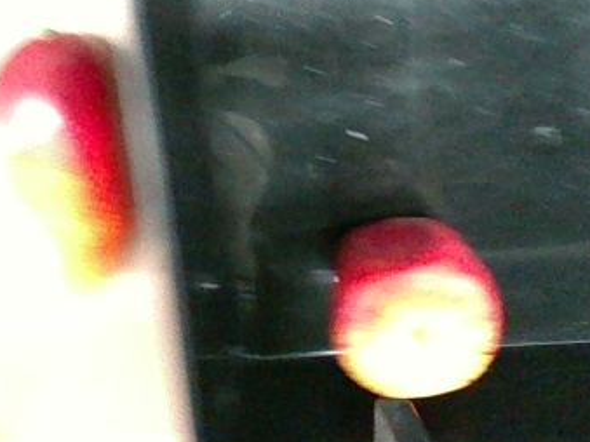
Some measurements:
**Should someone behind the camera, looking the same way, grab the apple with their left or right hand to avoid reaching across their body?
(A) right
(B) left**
A

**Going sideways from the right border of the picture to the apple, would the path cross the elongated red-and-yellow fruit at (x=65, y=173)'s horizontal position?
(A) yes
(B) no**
B

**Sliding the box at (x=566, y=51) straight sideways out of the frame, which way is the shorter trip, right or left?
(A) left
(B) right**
B

